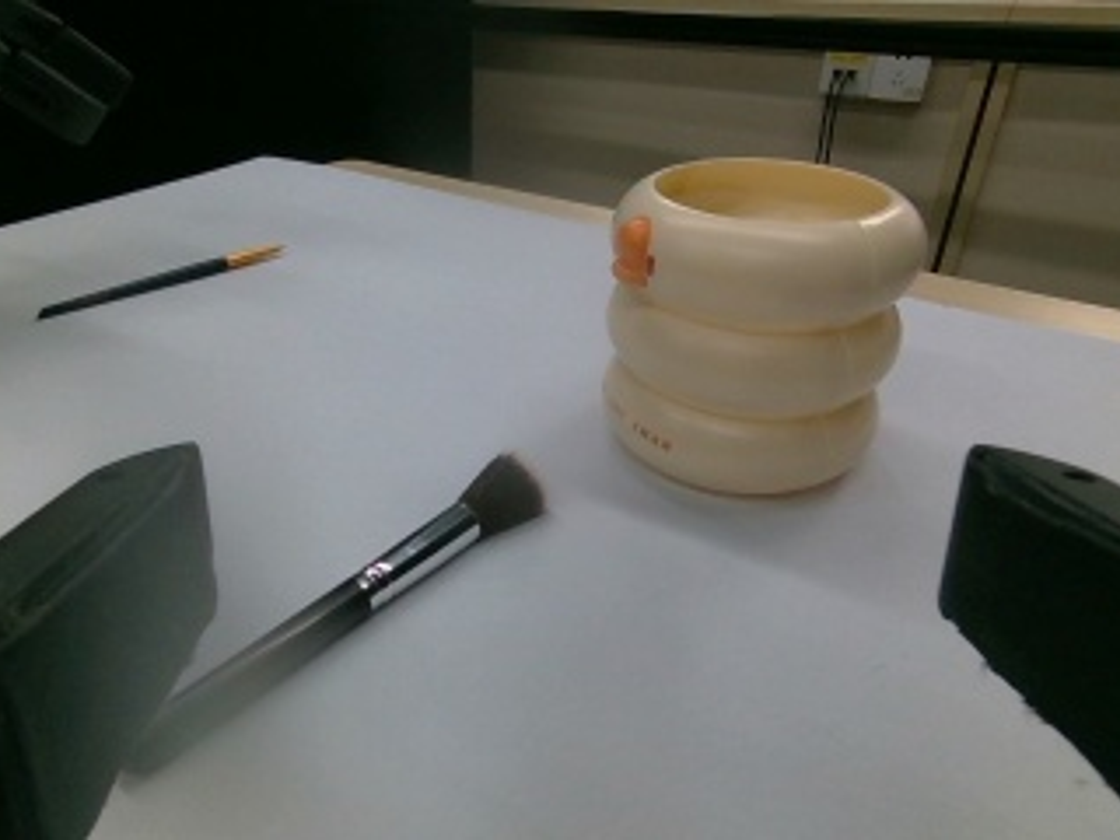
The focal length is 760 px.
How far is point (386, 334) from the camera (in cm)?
39.0
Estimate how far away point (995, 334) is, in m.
0.378
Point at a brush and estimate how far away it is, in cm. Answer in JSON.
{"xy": [498, 502], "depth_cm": 25.6}
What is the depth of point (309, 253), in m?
0.490
